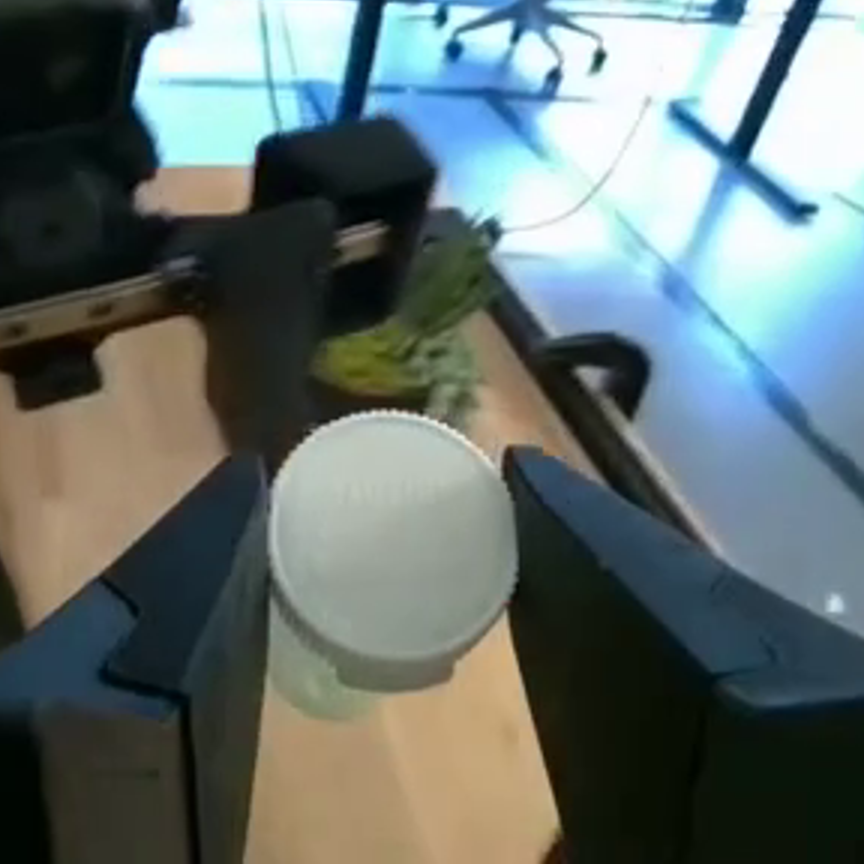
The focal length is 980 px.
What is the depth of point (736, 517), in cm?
186.8
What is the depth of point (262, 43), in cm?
331.9
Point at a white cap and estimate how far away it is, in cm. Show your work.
Location: (391, 544)
Opposite edges: (388, 411), (394, 693)
Span in the image = √((394 − 388)² + (693 − 411)²) = 282 px
Physical span ≈ 2.8 cm
Depth = focal length × physical span / span in the image = 980 × 2.8 / 282 = 9.7 cm
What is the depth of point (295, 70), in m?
3.200
